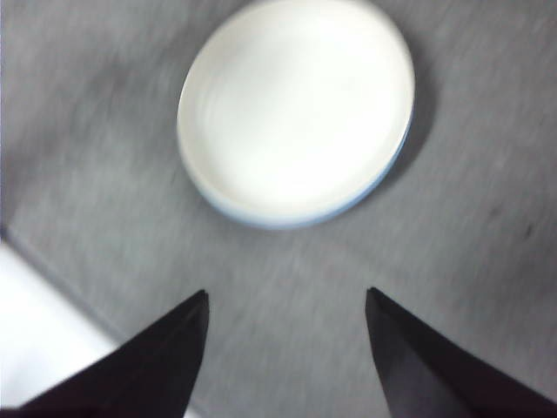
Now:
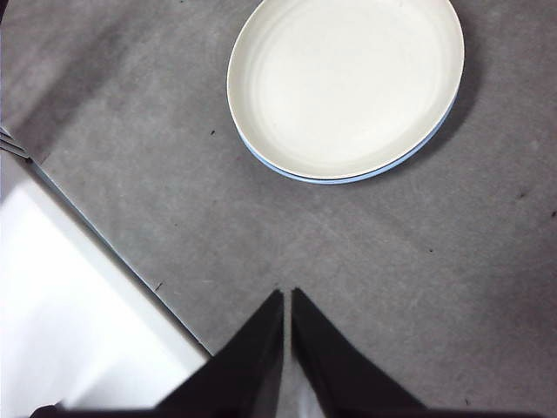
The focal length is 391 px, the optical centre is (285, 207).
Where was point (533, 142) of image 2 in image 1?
[498, 160]
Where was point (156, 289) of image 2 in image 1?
hidden
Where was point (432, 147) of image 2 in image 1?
[396, 173]
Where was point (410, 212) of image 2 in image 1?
[381, 243]
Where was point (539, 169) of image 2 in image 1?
[505, 186]
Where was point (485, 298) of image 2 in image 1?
[467, 328]
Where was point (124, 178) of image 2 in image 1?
[87, 235]
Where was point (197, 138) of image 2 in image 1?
[158, 186]
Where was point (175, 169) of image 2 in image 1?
[139, 221]
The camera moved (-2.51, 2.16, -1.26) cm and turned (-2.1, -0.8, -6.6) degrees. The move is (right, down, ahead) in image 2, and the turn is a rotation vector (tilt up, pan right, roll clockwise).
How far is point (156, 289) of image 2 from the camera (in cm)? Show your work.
Same point in image 1: hidden, so can't triangulate
Estimated depth ≈ 36.4 cm
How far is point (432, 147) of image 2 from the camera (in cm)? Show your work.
Same point in image 1: (396, 173)
Lens distortion: small
Without the rotation = (396, 173) rotated by (2.1, 0.8, 6.6) degrees = (406, 172)
Parallax in x = 406 - 432 = -26 px
Pixels from centre = 406 - 285 = 121 px
Depth = (focal length * move right - pixels from centre * move ahead) / parallax = (391 * (-2.51) - 121 * (-1.26)) / (-26) = (-981.41 - (-152.46)) / (-26) = -828.95 / (-26) = 31.9 cm
